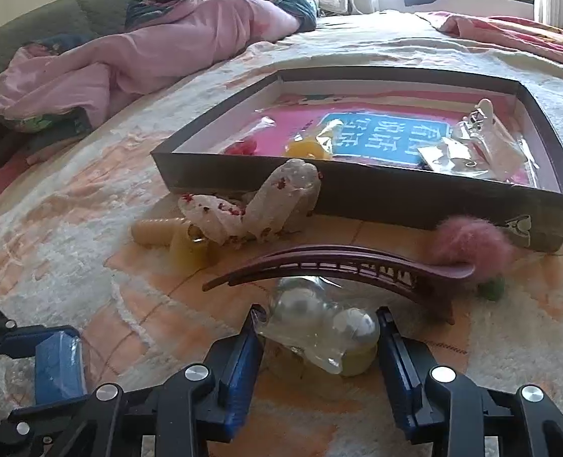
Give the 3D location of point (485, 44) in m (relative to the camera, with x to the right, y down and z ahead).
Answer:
(0.406, -0.393, 0.453)

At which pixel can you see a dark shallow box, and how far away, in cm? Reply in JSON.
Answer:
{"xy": [423, 205], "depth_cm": 14.9}

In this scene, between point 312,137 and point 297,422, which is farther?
point 312,137

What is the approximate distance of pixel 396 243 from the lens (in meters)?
0.157

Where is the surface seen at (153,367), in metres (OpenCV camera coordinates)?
(-0.063, 0.065, 0.128)

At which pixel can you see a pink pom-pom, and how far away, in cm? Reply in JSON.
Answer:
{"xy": [471, 238], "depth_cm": 11.3}

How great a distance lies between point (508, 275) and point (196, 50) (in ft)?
2.843

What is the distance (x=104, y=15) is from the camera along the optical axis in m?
1.045

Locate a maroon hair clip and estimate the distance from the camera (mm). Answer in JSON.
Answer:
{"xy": [342, 262], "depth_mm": 104}

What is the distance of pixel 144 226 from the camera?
0.202 metres

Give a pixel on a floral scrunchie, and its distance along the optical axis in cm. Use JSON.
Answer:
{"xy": [267, 205], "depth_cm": 14.3}

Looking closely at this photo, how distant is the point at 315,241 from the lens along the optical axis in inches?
6.83

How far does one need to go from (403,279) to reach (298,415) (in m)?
0.063

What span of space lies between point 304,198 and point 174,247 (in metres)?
0.083

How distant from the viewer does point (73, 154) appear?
50.1 centimetres

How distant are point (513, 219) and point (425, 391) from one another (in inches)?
4.33

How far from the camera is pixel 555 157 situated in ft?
0.461

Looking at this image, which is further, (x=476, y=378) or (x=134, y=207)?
(x=134, y=207)

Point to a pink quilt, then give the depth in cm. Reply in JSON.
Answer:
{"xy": [120, 58], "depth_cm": 63.5}

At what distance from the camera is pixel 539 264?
120 millimetres

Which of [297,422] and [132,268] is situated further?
[132,268]

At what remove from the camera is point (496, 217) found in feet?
0.426
